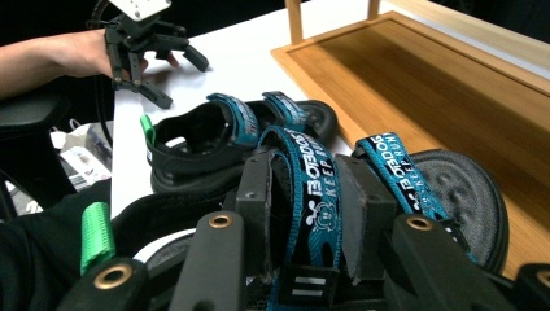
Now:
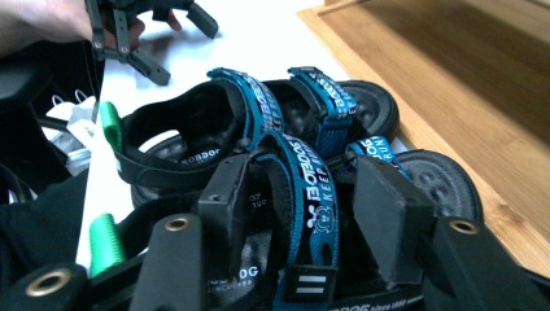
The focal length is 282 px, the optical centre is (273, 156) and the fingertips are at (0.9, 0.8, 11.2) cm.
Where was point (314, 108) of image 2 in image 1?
[279, 118]
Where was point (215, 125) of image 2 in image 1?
[211, 134]
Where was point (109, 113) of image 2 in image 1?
[147, 121]
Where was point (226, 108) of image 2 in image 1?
[219, 120]
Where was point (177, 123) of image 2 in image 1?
[185, 132]
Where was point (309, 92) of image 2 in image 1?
[275, 108]
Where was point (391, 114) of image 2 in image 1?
[331, 121]
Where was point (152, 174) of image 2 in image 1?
[173, 161]
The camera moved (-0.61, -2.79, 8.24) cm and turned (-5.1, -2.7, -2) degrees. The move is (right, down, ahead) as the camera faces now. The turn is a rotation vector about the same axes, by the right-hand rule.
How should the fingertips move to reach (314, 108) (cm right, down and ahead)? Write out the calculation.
Match in image 1: (279, 118)
Lens distortion: small
With the camera's turn undone = (279, 118) rotated by (5.1, 2.7, 2) degrees = (294, 92)
Parallax in x = 294 - 314 = -20 px
Pixels from centre = 294 - 273 = 21 px
Depth = (focal length * move right - pixels from centre * move ahead) / parallax = (282 * (-0.61) - 21 * 8.24) / (-20) = (-172.02 - 173.04) / (-20) = -345.06 / (-20) = 17.3 cm
Right of the camera = (x - centre x) * depth / focal length = (314 - 273) * 17.3 / 282 = 2.5 cm
Down from the camera = (y - centre y) * depth / focal length = (108 - 156) * 17.3 / 282 = -2.9 cm
From the fingertips = (right, down, depth) - fingertips = (2.5, -2.9, 17.3) - (0.9, 0.8, 11.2) = (1.6, -3.7, 6.1) cm
Between the fingers? no
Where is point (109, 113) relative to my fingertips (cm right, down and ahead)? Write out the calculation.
Match in image 1: (147, 121)
Lens distortion: small
With the camera's turn undone = (147, 121) rotated by (5.1, 2.7, 2) degrees = (163, 92)
Parallax in x = 163 - 109 = 54 px
Pixels from centre = 163 - 273 = -110 px
Depth = (focal length * move right - pixels from centre * move ahead) / parallax = (282 * (-0.61) - (-110) * 8.24) / 54 = (-172.02 - (-906.4)) / 54 = 734.38 / 54 = 13.6 cm
Right of the camera = (x - centre x) * depth / focal length = (109 - 273) * 13.6 / 282 = -7.9 cm
Down from the camera = (y - centre y) * depth / focal length = (113 - 156) * 13.6 / 282 = -2.1 cm
From the fingertips = (right, down, depth) - fingertips = (-7.9, -2.1, 13.6) - (0.9, 0.8, 11.2) = (-8.8, -2.9, 2.4) cm
Between the fingers? no
